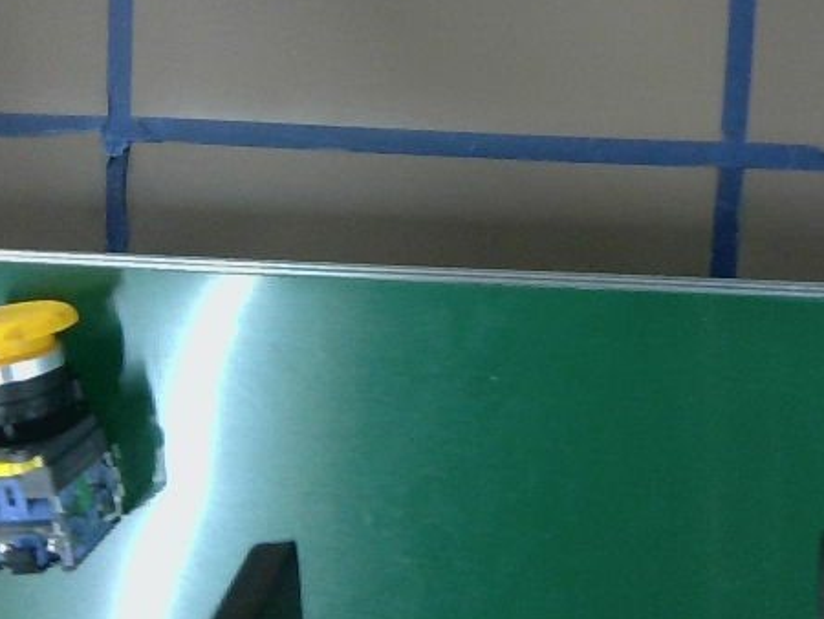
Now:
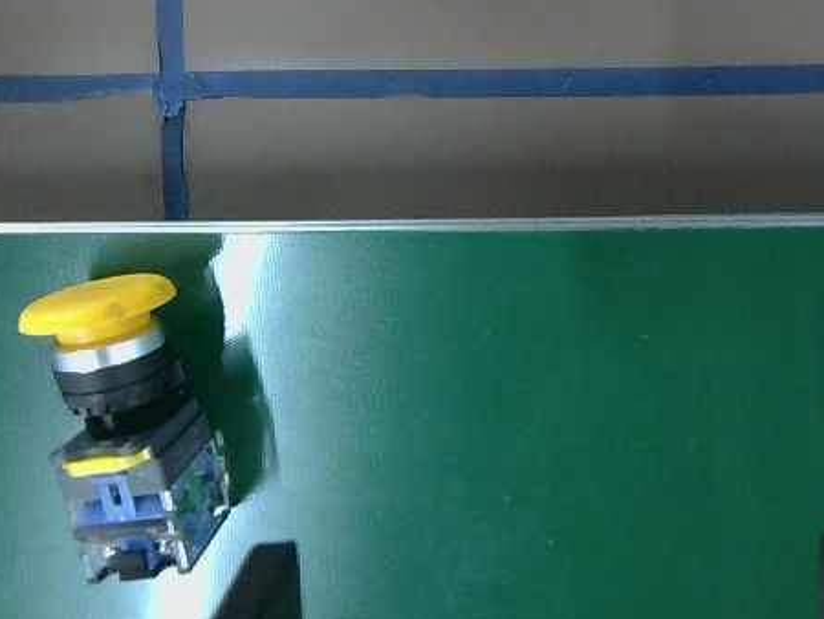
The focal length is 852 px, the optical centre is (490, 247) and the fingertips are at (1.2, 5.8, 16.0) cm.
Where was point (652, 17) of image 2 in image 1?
[552, 92]
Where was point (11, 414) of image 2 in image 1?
out of view
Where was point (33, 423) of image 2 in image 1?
out of view
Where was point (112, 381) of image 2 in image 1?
[14, 395]
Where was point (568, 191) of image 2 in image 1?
[467, 242]
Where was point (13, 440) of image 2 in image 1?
out of view
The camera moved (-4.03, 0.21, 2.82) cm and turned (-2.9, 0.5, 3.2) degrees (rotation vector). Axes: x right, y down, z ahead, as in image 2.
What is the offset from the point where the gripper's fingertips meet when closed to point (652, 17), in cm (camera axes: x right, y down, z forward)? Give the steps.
Same point in image 1: (552, 92)
Lens distortion: small
With the camera's turn undone = (552, 92) rotated by (2.9, -0.5, -3.2) degrees = (535, 44)
Parallax in x = 535 − 652 = -117 px
Pixels from centre = 535 − 490 = 45 px
Depth = (focal length × move right − pixels from centre × move ahead) / parallax = (852 × (-4.03) − 45 × 2.82) / (-117) = (-3433.56 − 126.9) / (-117) = -3560.46 / (-117) = 30.4 cm
Right of the camera = (x − centre x) × depth / focal length = (652 − 490) × 30.4 / 852 = 5.8 cm
Down from the camera = (y − centre y) × depth / focal length = (17 − 247) × 30.4 / 852 = -8.2 cm
Offset = (right, down, depth) − fingertips = (5.8, -8.2, 30.4) − (1.2, 5.8, 16.0) = (4.6, -14.0, 14.4) cm
Is that point where the fingertips would close? no
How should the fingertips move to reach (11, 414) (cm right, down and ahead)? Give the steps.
Same point in image 1: out of view, so can't triangulate
Depth ≈ 25.7 cm
Right of the camera = (x − centre x) × depth / focal length = (11 − 490) × 25.7 / 852 = -14.4 cm
Down from the camera = (y − centre y) × depth / focal length = (414 − 247) × 25.7 / 852 = 5.0 cm
Offset = (right, down, depth) − fingertips = (-14.4, 5.0, 25.7) − (1.2, 5.8, 16.0) = (-15.6, -0.8, 9.7) cm
Is that point where the fingertips would close? no
